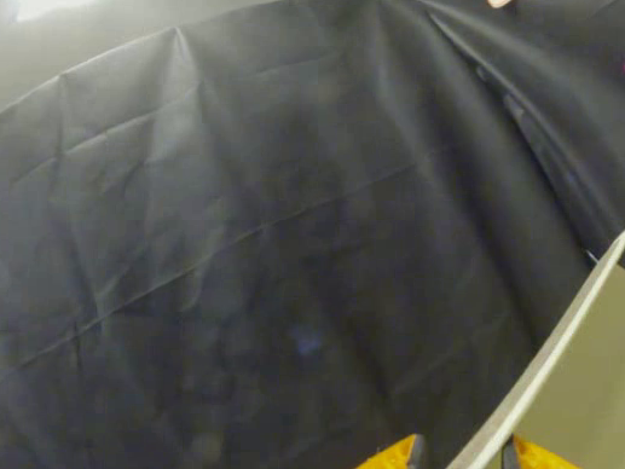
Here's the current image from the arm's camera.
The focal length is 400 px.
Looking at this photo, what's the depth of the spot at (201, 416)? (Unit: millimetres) 543 mm.
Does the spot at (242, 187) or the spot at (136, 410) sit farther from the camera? The spot at (242, 187).
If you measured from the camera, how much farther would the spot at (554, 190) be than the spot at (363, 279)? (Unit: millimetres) 157 mm.
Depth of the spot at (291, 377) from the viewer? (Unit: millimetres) 587 mm.
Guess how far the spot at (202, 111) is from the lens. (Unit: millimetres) 795 mm.
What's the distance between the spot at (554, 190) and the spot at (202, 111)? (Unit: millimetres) 843 mm.
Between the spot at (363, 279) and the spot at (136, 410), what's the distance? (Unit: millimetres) 467 mm.
